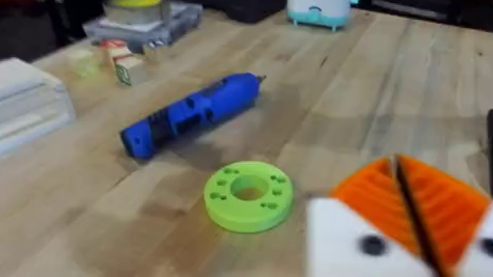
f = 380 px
Any idea how wide the blue screwdriver at (190, 115) is?
A: 189 mm
B: 96 mm
C: 49 mm
Answer:
C
